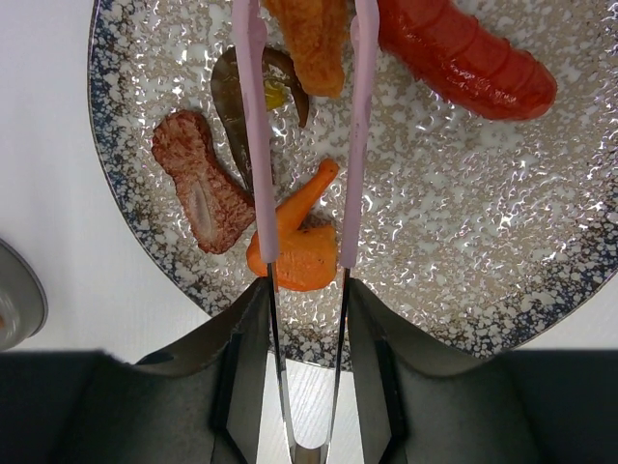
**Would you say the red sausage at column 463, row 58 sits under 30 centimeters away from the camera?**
Yes.

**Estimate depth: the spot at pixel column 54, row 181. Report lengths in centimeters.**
23.3

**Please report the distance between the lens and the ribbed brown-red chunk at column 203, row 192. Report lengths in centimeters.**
20.4

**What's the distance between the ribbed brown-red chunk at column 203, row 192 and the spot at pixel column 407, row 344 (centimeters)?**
15.3

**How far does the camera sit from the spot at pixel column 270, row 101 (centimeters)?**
17.9

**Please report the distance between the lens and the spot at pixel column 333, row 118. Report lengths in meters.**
0.184

